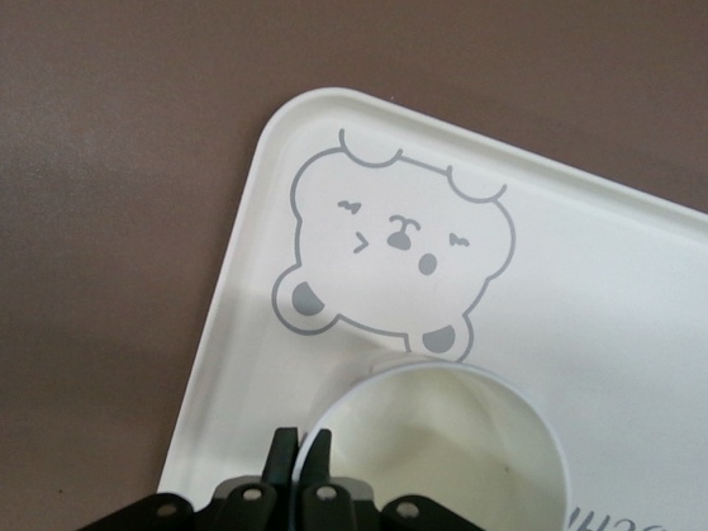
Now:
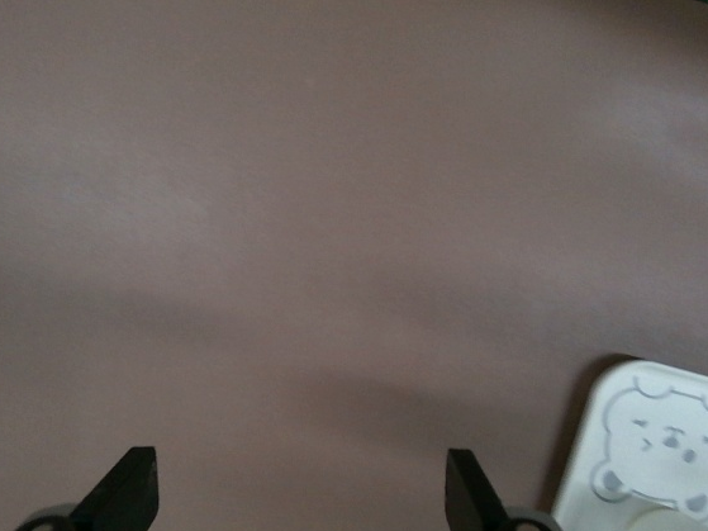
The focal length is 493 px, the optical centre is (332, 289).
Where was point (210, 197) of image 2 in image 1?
out of view
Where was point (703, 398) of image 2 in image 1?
[450, 172]
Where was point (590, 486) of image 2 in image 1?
[273, 306]
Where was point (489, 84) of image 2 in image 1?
out of view
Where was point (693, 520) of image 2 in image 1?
[435, 365]
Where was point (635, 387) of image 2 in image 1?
[340, 146]
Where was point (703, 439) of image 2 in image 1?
[449, 237]
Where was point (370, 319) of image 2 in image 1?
out of view
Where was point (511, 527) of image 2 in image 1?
on the gripper
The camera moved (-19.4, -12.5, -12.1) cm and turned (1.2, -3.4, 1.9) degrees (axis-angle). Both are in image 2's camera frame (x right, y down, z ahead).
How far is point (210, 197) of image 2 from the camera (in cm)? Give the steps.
Match in image 1: out of view, so can't triangulate
Depth by eye: about 32.5 cm
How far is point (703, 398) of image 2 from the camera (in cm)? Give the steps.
Match in image 1: (450, 172)
Lens distortion: small
Corrected for the turn = (450, 172) rotated by (-1.2, 3.4, -1.9) degrees = (477, 177)
Disparity in x = 477 - 703 = -226 px
Pixels from centre = 477 - 332 = 145 px
Depth = (focal length * move right - pixels from centre * move ahead) / disparity = (493 * (-19.4) - 145 * (-12.1)) / (-226) = (-9564.2 - (-1754.5)) / (-226) = -7809.7 / (-226) = 34.6 cm
